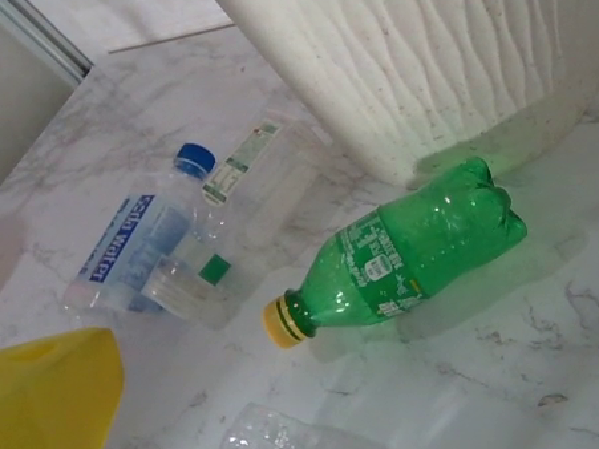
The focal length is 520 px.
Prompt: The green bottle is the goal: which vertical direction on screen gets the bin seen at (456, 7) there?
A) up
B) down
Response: B

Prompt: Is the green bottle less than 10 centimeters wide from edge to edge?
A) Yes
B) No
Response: A

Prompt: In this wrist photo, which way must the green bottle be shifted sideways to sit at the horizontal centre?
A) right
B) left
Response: B

